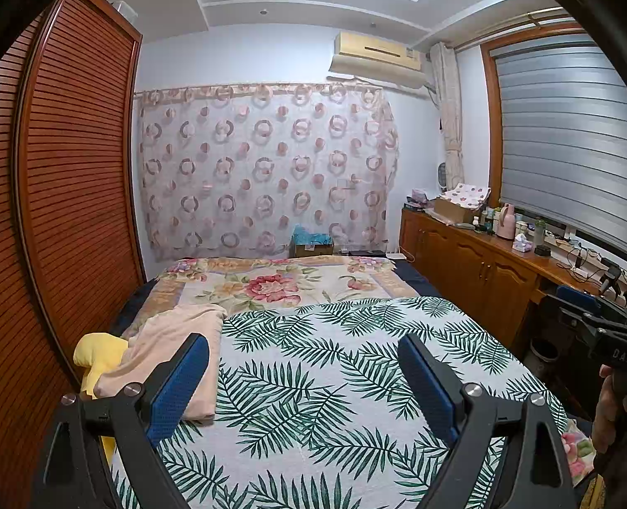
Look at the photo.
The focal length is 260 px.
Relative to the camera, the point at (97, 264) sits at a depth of 0.8 m.
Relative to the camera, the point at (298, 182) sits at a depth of 2.1 m.
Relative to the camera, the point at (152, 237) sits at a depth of 2.0 m.
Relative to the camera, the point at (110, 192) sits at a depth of 0.9 m.
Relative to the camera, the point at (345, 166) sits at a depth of 2.1 m.
